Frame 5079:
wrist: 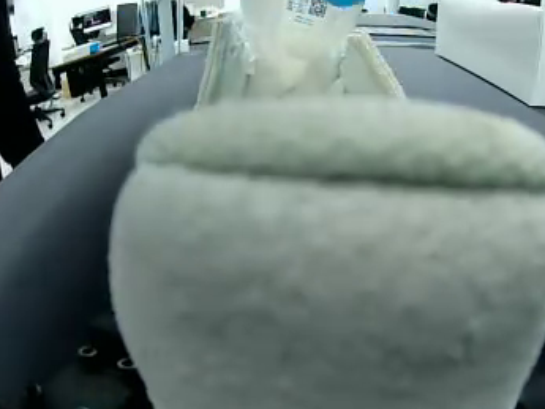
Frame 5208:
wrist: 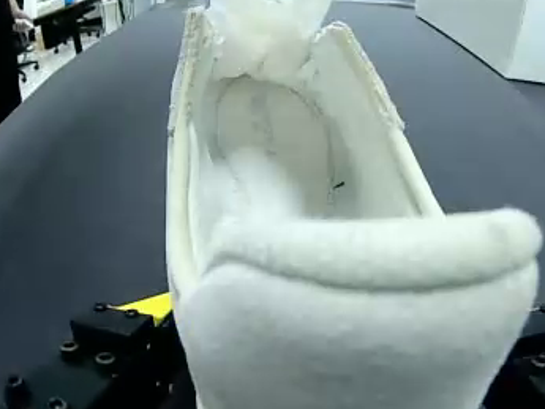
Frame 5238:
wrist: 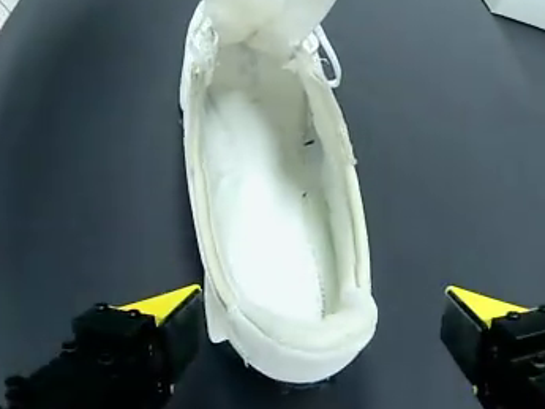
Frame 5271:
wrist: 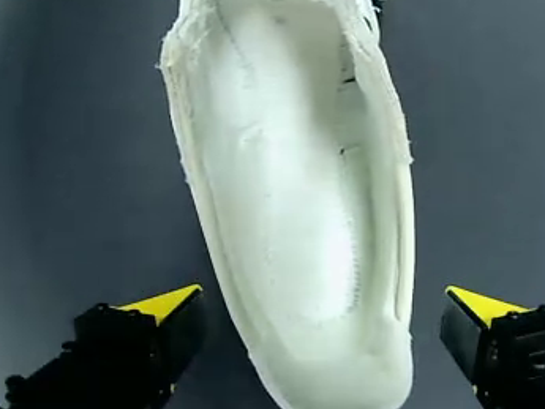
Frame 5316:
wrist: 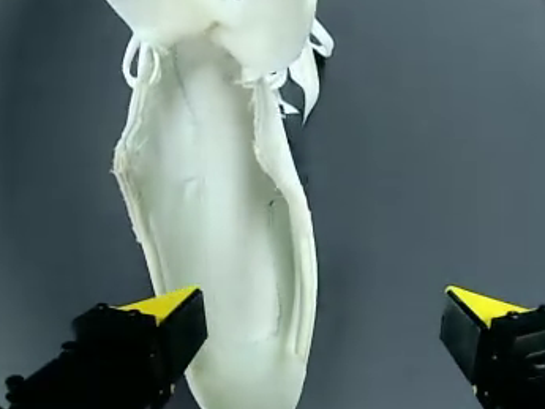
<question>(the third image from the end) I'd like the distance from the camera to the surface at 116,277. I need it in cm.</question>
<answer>Looking through the camera, the surface at 116,277 is about 20.5 cm away.</answer>
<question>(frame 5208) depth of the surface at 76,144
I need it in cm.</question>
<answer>The distance from the camera to the surface at 76,144 is 26.3 cm.</answer>
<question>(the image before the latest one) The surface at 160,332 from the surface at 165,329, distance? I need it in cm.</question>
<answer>distance from the surface at 160,332 to the surface at 165,329 is roughly 0.3 cm</answer>
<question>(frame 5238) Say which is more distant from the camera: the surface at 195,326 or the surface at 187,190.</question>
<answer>Between the surface at 195,326 and the surface at 187,190, the greater distance from the camera belongs to the surface at 187,190.</answer>
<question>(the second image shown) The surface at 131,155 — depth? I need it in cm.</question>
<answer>The z-distance from the camera to the surface at 131,155 is 24.6 cm.</answer>
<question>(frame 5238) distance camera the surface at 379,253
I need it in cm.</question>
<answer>The surface at 379,253 is at a depth of 21.9 cm.</answer>
